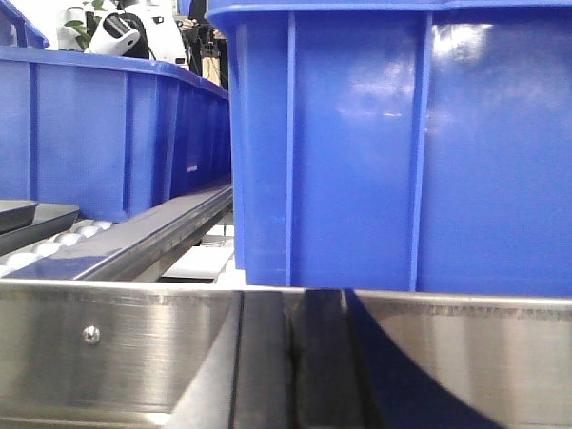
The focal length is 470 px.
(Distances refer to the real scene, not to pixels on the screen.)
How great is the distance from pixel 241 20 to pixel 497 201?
159 mm

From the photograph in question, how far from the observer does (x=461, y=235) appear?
9.80 inches

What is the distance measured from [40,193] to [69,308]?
1.026 feet

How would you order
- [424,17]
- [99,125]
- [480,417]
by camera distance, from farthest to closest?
[99,125] → [424,17] → [480,417]

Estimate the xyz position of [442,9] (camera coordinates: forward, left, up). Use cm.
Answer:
(21.7, -7.3, 9.5)

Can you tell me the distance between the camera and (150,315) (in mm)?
236

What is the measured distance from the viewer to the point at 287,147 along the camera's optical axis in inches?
9.57

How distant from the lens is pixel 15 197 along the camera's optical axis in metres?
0.50

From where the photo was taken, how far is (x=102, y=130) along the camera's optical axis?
484 mm

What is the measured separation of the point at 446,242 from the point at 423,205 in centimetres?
2.3

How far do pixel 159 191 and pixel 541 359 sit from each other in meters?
0.40

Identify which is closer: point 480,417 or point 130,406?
point 480,417

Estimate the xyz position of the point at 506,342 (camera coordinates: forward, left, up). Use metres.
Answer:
(0.235, -0.108, -0.063)

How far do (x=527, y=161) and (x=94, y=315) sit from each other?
0.758 ft

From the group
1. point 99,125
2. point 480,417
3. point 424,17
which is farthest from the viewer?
point 99,125

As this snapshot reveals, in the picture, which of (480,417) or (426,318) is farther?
(426,318)

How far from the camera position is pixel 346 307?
103mm

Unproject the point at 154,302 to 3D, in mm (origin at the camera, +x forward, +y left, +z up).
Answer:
(234, 64, -43)

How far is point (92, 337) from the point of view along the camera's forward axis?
0.782 feet

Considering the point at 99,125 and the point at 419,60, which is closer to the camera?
the point at 419,60

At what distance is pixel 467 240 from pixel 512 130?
0.06 m

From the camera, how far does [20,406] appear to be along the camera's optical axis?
240 mm

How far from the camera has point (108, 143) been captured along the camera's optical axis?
48.6cm
